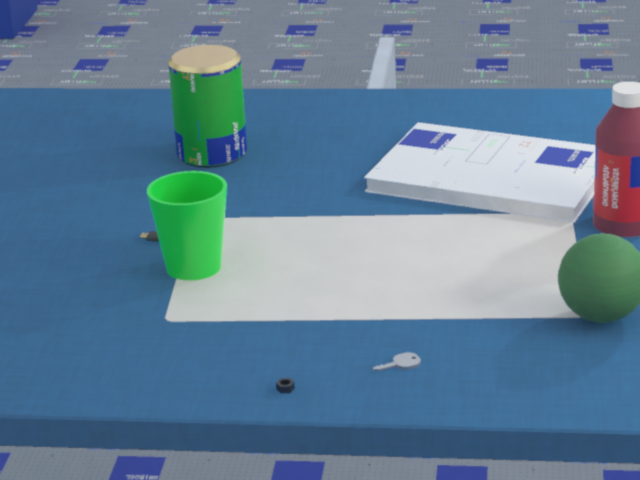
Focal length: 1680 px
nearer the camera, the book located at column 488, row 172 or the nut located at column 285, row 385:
the nut
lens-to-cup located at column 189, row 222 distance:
1.5m
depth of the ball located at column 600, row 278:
1.4m
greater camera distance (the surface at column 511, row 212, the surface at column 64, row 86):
the surface at column 64, row 86
